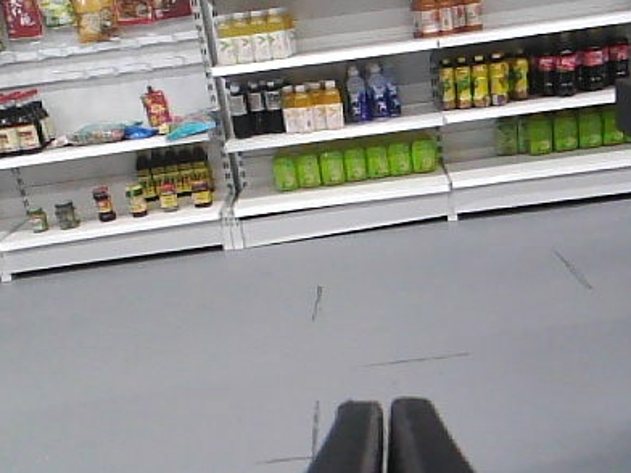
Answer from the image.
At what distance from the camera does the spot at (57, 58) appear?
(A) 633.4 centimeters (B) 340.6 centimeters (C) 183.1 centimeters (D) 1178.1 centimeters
(B) 340.6 centimeters
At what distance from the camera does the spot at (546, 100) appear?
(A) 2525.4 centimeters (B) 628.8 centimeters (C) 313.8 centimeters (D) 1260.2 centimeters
(C) 313.8 centimeters
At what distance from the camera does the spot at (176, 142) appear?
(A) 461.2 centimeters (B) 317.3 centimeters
(B) 317.3 centimeters
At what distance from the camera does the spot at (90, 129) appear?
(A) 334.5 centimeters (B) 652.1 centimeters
(A) 334.5 centimeters
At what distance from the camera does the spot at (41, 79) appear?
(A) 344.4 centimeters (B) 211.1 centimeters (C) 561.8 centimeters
(A) 344.4 centimeters
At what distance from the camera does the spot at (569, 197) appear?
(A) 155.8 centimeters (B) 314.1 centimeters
(B) 314.1 centimeters
